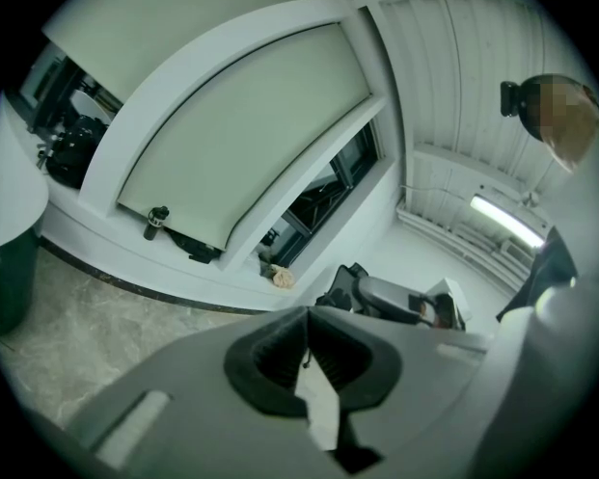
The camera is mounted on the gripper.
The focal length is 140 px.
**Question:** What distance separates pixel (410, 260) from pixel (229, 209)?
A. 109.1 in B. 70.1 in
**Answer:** A. 109.1 in

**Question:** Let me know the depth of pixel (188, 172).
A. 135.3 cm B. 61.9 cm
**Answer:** B. 61.9 cm

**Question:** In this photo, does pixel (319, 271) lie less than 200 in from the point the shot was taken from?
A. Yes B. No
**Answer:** A. Yes

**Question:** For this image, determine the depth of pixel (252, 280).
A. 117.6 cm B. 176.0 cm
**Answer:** A. 117.6 cm

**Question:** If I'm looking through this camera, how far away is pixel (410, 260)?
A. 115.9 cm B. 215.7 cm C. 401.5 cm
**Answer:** B. 215.7 cm

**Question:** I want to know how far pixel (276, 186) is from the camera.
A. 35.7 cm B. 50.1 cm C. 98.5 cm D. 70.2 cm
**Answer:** C. 98.5 cm

